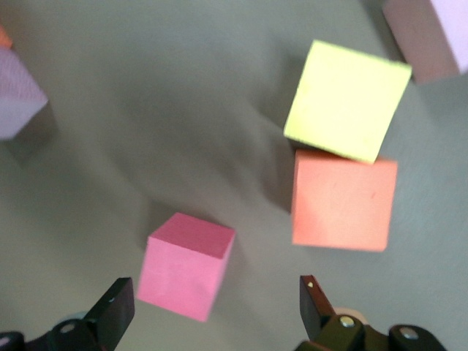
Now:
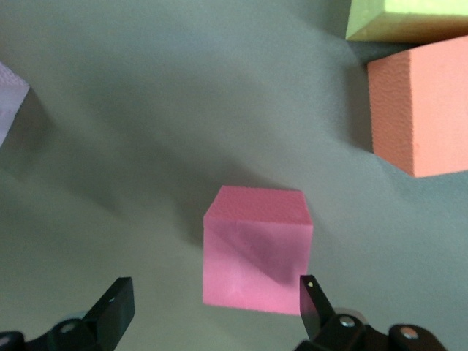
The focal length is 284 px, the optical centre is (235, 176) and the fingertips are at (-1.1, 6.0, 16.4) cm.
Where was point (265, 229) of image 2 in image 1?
[189, 254]
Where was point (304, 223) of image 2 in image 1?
[218, 257]
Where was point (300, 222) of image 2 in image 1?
[215, 256]
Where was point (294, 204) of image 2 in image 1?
[220, 240]
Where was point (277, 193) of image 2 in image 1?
[214, 228]
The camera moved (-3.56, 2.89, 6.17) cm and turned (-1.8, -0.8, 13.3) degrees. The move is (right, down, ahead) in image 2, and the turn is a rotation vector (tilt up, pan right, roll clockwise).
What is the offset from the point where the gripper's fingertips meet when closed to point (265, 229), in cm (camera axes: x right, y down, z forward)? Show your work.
Match in image 1: (189, 254)
Lens distortion: small
Without the rotation = (189, 254) rotated by (1.8, 0.8, -13.3) degrees = (211, 252)
Shift in x = 211 - 265 = -54 px
Pixels from centre = 211 - 235 = -24 px
Depth = (focal length · move right - pixels from centre · move ahead) / shift = (284 · (-3.56) - (-24) · 6.17) / (-54) = (-1011.04 - (-148.08)) / (-54) = -862.96 / (-54) = 16.0 cm
Right of the camera = (x - centre x) · depth / focal length = (265 - 235) · 16.0 / 284 = 1.7 cm
Down from the camera = (y - centre y) · depth / focal length = (229 - 176) · 16.0 / 284 = 3.0 cm
From the fingertips = (right, down, depth) - fingertips = (1.7, 3.0, 16.0) - (-1.1, 6.0, 16.4) = (2.8, -3.0, -0.4) cm
Would the fingertips close on that exact spot? no
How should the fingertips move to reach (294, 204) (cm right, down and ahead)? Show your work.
Match in image 1: (220, 240)
Lens distortion: small
Without the rotation = (220, 240) rotated by (1.8, 0.8, -13.3) degrees = (238, 232)
Shift in x = 238 - 294 = -56 px
Pixels from centre = 238 - 235 = 3 px
Depth = (focal length · move right - pixels from centre · move ahead) / shift = (284 · (-3.56) - 3 · 6.17) / (-56) = (-1011.04 - 18.51) / (-56) = -1029.55 / (-56) = 18.4 cm
Right of the camera = (x - centre x) · depth / focal length = (294 - 235) · 18.4 / 284 = 3.8 cm
Down from the camera = (y - centre y) · depth / focal length = (204 - 176) · 18.4 / 284 = 1.8 cm
From the fingertips = (right, down, depth) - fingertips = (3.8, 1.8, 18.4) - (-1.1, 6.0, 16.4) = (4.9, -4.2, 2.0) cm
Would the fingertips close on that exact spot? no
